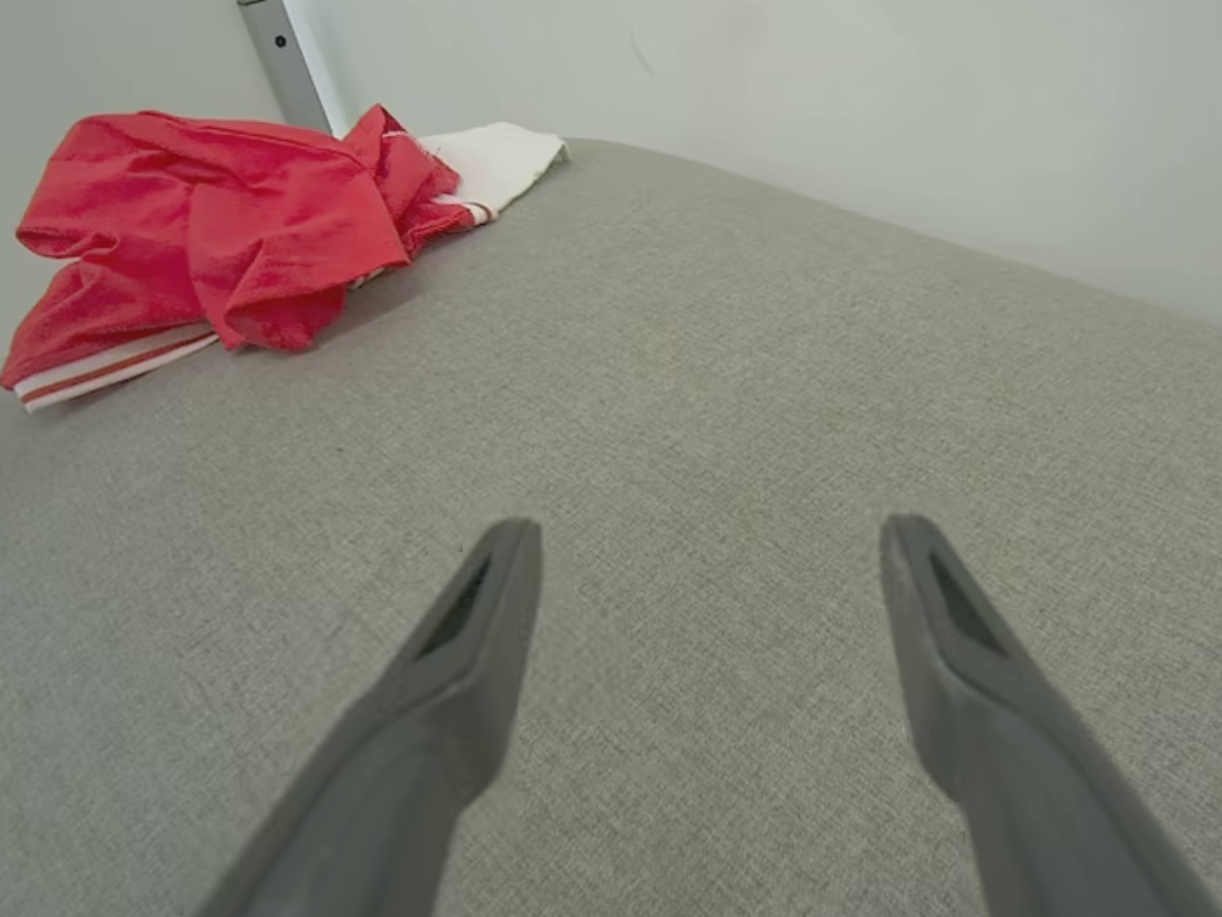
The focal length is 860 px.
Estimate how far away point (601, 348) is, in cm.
32.7
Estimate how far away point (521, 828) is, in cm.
19.0
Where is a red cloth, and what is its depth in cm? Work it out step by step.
Pixel: (219, 220)
Edges: (40, 253), (437, 202)
Apparent size = sqrt((437 - 40)^2 + (253 - 202)^2) = 400 px
True size ≈ 17.9 cm
Distance from the camera = focal length * true size / apparent size = 860 * 17.9 / 400 = 38.5 cm
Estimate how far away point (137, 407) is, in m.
0.339
